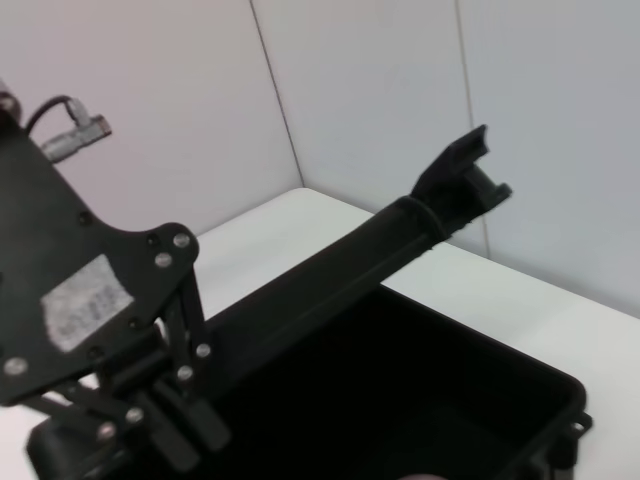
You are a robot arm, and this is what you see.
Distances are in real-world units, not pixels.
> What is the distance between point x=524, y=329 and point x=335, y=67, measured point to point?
approximately 403 mm
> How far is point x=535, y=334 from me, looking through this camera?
approximately 563 mm
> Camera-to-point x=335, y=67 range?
approximately 789 mm
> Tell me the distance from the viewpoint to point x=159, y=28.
approximately 867 mm
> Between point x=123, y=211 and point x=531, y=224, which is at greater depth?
point x=123, y=211
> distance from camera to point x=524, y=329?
approximately 572 mm
